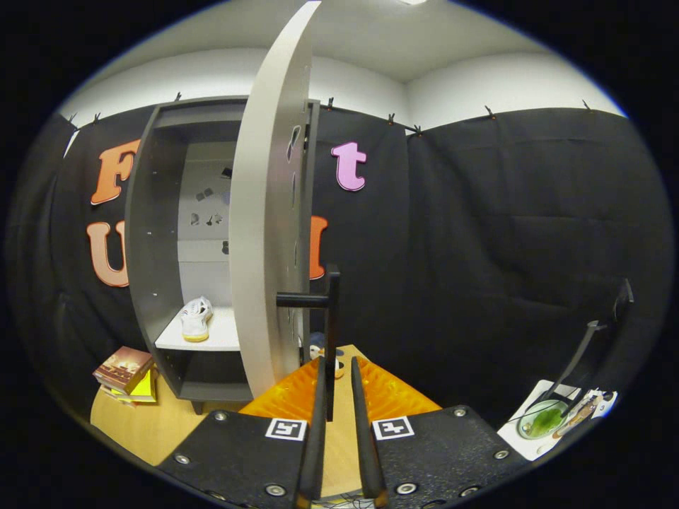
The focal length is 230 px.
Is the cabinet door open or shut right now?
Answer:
Open
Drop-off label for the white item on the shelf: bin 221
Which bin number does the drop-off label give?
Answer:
Bin 221
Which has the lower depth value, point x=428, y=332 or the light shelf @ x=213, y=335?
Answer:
The light shelf @ x=213, y=335.
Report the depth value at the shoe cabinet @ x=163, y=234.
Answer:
17.8 in.
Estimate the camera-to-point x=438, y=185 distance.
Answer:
37.2 in.
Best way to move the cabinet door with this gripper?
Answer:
Grip the dark handle and swing it gently
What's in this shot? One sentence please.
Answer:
A gripper with orange fingers is in front of a grey cabinet with a white shoe inside, on a wooden table with books, against black curtains with colourful letters.
